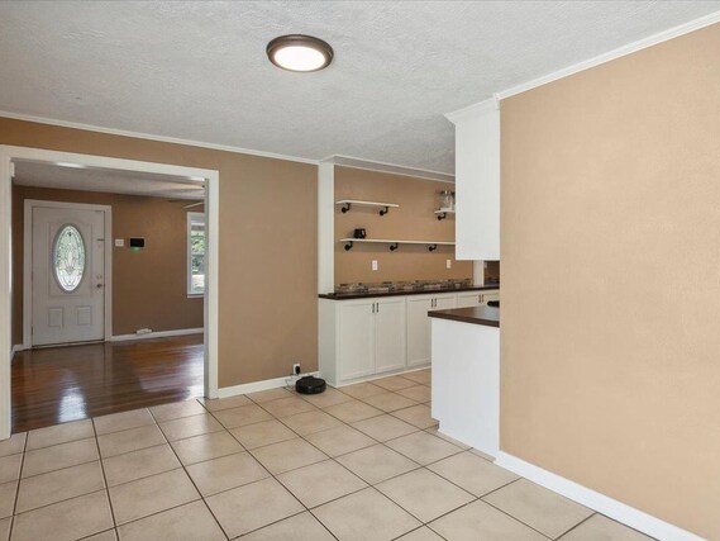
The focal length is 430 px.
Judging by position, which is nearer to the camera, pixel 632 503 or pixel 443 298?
pixel 632 503

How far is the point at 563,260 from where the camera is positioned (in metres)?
2.48

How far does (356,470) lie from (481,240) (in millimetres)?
1720

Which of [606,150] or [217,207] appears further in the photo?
[217,207]

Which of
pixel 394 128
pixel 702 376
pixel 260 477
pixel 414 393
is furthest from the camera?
pixel 414 393

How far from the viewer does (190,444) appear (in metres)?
3.04

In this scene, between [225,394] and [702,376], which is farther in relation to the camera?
[225,394]

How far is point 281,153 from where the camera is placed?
427 cm

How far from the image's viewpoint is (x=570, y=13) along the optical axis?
1.90 m

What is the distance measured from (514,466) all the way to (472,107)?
2.37 metres

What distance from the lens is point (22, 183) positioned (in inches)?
229

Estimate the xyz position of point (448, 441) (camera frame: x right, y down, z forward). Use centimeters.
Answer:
(64, 124, 315)

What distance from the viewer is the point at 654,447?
6.99ft

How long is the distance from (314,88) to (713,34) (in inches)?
77.5

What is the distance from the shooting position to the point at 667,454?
2.09m

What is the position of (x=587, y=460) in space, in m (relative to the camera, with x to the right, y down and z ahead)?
(1.23, 1.03, 2.38)

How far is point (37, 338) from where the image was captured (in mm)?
6116

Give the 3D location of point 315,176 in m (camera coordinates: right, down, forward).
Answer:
(-0.48, -1.01, 4.61)

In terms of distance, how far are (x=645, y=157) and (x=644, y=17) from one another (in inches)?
24.4

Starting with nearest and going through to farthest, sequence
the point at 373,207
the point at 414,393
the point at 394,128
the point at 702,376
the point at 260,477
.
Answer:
the point at 702,376
the point at 260,477
the point at 394,128
the point at 414,393
the point at 373,207

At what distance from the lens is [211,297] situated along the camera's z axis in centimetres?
397

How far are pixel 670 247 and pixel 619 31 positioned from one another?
104 cm

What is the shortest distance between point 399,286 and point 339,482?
3.13 metres
